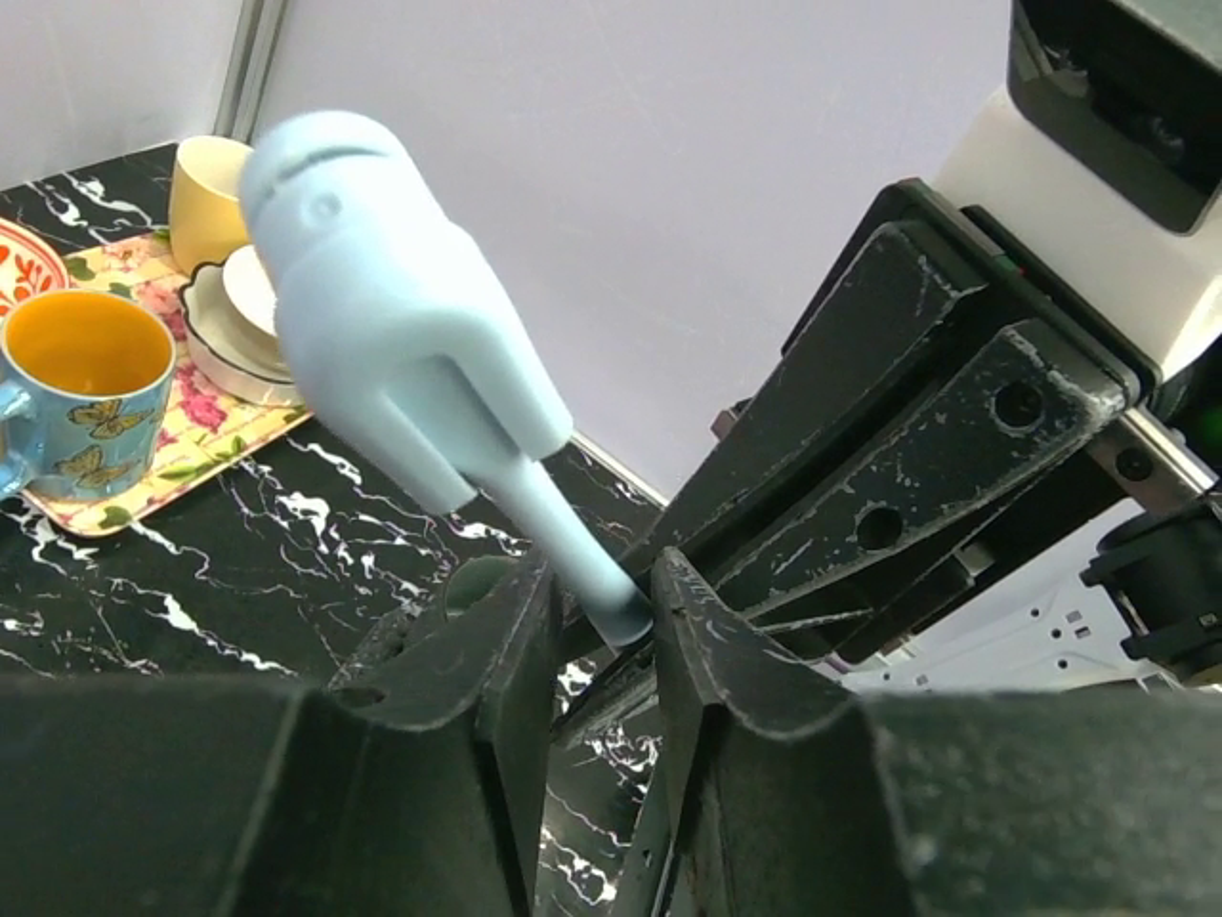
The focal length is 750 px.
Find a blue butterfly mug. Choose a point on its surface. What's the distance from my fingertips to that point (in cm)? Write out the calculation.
Where the fingertips would meet: pixel (604, 562), depth: about 14.9 cm
Blue butterfly mug: pixel (86, 358), depth: about 47.1 cm
Forward = object depth - fingertip depth = 47.1 - 14.9 = 32.2 cm
Right of the fingertips: about -33.5 cm
Down from the fingertips: about -8.8 cm
Total distance = sqrt(forward^2 + right^2 + down^2) = sqrt(32.2^2 + (-33.5)^2 + (-8.8)^2) = 47.3 cm
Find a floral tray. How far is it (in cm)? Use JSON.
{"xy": [210, 430], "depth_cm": 56.6}
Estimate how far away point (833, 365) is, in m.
0.15
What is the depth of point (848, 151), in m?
0.63
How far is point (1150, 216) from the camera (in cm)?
12.6
